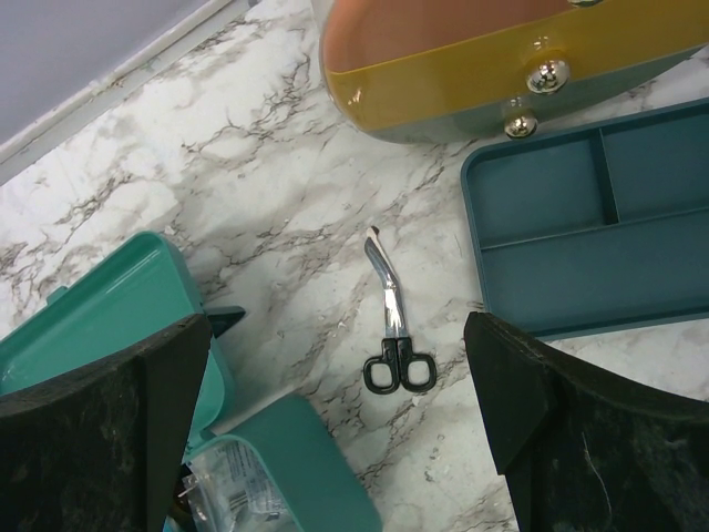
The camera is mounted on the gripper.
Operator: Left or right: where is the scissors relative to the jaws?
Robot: Right
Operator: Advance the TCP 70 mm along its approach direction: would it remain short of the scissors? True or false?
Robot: True
